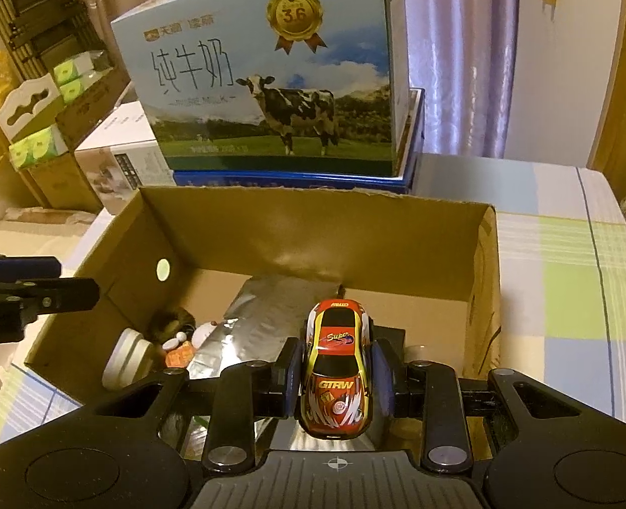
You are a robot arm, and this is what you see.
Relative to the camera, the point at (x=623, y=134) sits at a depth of 37.7 cm.
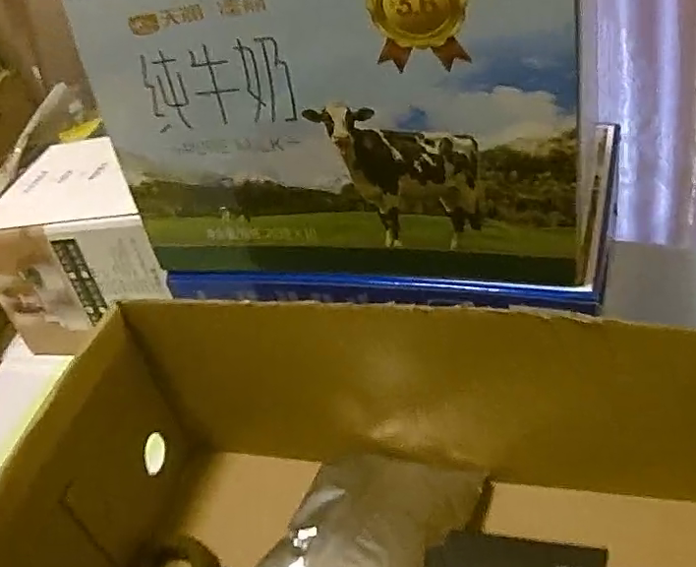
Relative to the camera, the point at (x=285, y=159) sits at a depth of 40.6 cm.
